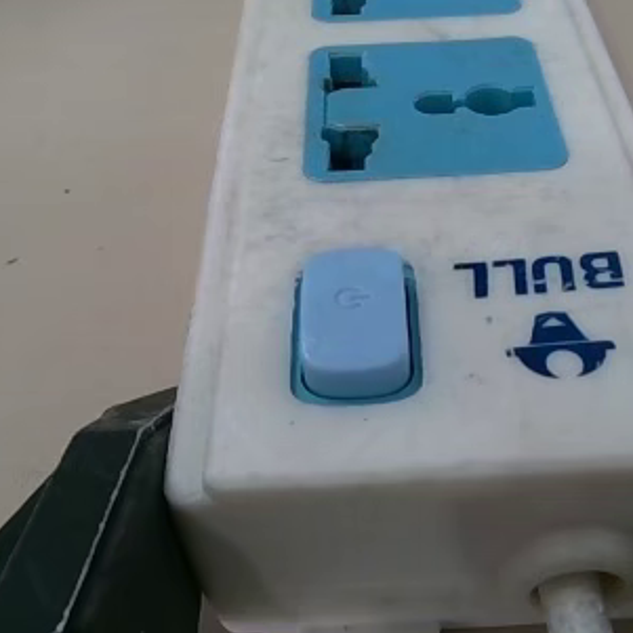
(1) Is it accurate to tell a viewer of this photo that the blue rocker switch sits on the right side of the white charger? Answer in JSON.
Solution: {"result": "no"}
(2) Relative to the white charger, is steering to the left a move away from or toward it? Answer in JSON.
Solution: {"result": "away from"}
